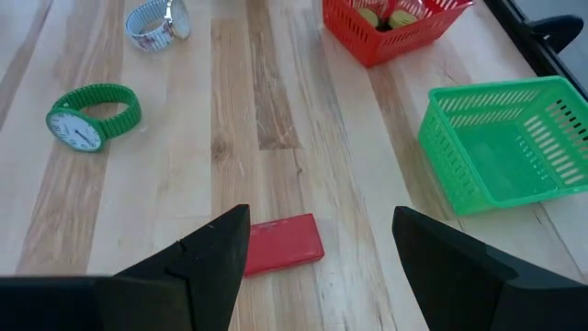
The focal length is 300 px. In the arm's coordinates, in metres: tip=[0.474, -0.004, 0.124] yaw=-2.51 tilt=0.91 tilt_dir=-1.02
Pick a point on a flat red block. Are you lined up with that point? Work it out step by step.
Flat red block: pixel (279, 247)
Spot straight below the gripper: (290, 284)
Error right in the image ~ -0.010 m
Error up in the image ~ 0.022 m
Image right, in the arm's axes = (cos(yaw), sin(yaw)) = (cos(-2.51), sin(-2.51)) = (-0.807, -0.590)
Image up, in the arm's axes = (-sin(yaw), cos(yaw)) = (0.590, -0.807)
Move = error right * image right + error up * image up = -0.010 * (-0.807, -0.590) + 0.022 * (0.590, -0.807) = (0.021, -0.012) m
New position = tip + move = (0.474, -0.004) + (0.021, -0.012) = (0.495, -0.016) m
Length of the move = sqrt(0.021**2 + (-0.012)**2) = 0.024 m
Lined up (within 0.02 m)? 0.024 >= 0.02, so no
